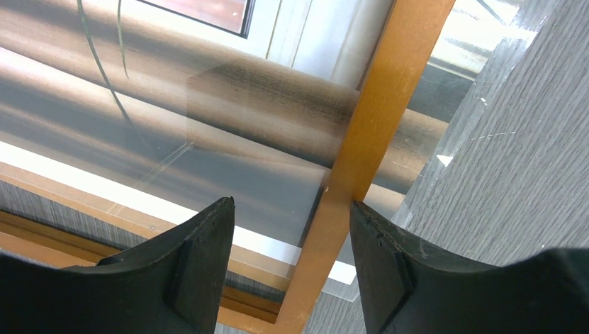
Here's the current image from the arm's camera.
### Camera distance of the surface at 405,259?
7.6 cm

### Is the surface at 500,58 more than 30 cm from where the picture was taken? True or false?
false

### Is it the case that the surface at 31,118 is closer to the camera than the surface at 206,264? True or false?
false

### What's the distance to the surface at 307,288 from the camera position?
19.9 cm

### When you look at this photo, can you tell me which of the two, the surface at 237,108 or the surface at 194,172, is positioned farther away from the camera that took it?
the surface at 194,172

